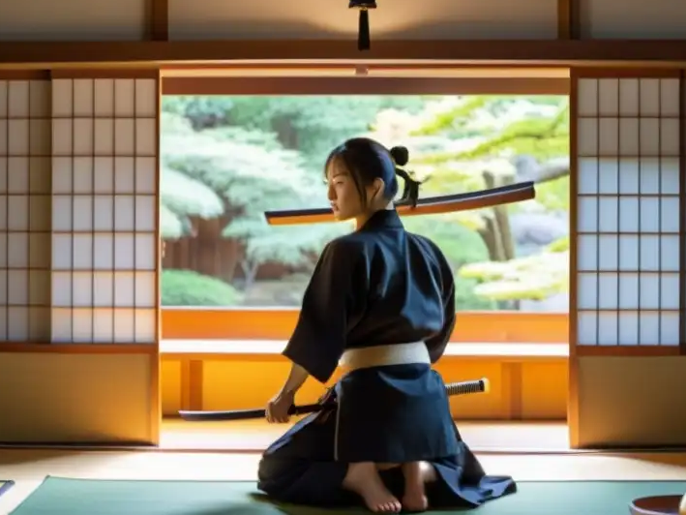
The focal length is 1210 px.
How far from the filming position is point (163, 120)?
11058mm

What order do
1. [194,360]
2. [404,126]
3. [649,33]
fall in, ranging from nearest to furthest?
1. [649,33]
2. [194,360]
3. [404,126]

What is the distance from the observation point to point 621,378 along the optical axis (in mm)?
5598

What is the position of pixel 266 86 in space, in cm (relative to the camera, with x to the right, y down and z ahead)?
(-49, -109, 771)

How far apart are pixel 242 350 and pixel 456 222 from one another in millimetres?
4517

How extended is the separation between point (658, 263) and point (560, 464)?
1.12 m

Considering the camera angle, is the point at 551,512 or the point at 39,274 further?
the point at 39,274

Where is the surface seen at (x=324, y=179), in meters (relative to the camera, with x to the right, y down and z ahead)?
(-0.07, -0.28, 4.39)

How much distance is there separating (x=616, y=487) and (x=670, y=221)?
5.24ft

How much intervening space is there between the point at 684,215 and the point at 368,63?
1645 mm

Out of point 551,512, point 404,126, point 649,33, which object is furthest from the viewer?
point 404,126

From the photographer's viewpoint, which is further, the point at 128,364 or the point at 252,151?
the point at 252,151

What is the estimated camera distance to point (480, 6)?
5.58m

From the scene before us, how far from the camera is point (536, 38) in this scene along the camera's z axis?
18.3 feet

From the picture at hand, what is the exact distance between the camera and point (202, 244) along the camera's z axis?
11.0 metres

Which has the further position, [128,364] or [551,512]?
[128,364]

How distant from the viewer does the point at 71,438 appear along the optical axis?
5.61 metres

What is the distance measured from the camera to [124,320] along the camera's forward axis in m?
5.69

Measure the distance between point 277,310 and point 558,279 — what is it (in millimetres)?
3247

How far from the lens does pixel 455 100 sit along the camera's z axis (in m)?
10.6

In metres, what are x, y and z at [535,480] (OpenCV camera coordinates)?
(0.74, 0.86, 4.68)

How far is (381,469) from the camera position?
4.18m

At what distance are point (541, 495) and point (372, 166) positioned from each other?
52.6 inches
